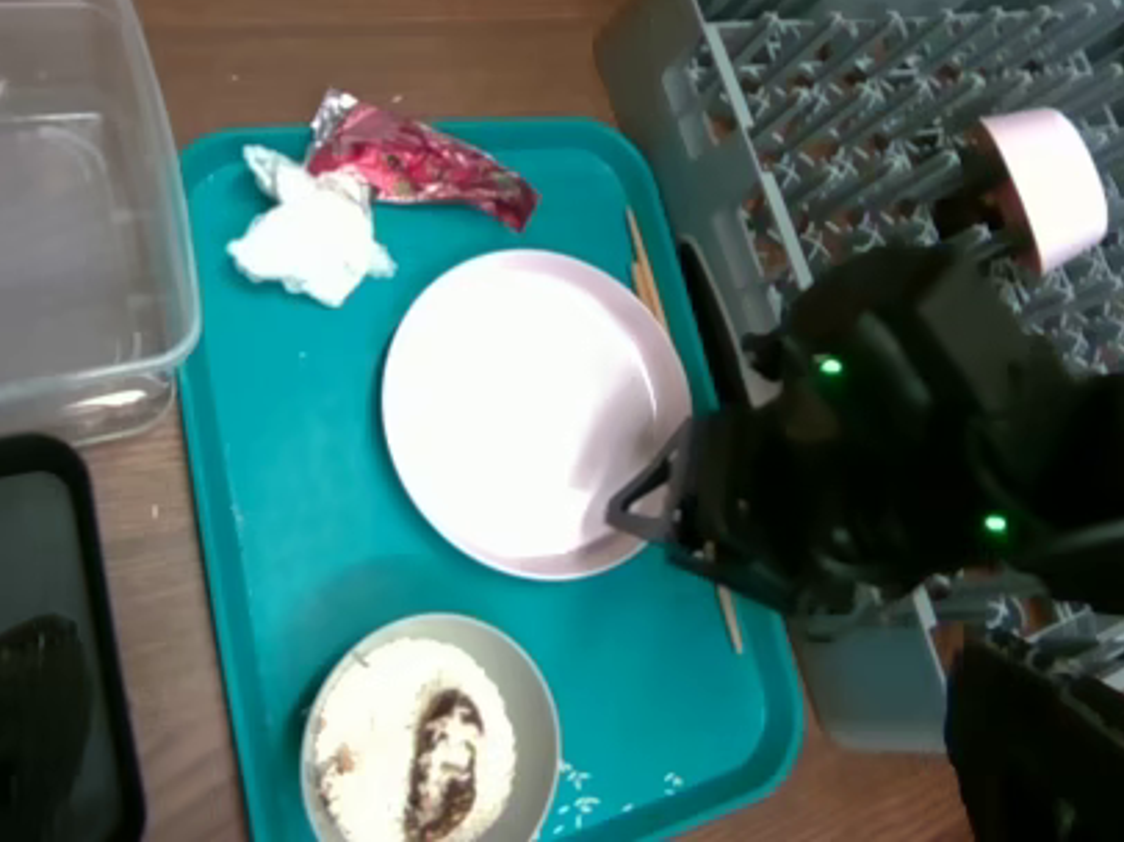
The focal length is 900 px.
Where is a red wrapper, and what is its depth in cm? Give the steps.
Position in the image: (405, 159)
Edge pixels: (313, 128), (531, 212)
Span in the image = sqrt((531 - 313)^2 + (212 - 128)^2) = 234 px
Actual span ≈ 13.4 cm
Depth = focal length * actual span / span in the image = 900 * 13.4 / 234 = 51.5 cm
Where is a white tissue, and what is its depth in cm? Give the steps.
Position in the image: (308, 247)
Edge pixels: (295, 292), (331, 173)
Span in the image = sqrt((331 - 295)^2 + (292 - 173)^2) = 124 px
Actual span ≈ 6.7 cm
Depth = focal length * actual span / span in the image = 900 * 6.7 / 124 = 48.6 cm
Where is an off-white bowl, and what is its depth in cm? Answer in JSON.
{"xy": [449, 630], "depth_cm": 43.9}
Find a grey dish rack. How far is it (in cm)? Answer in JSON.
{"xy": [812, 54], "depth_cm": 64.8}
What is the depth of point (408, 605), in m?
0.463
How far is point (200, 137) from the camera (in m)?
0.499
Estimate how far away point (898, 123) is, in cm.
67.0
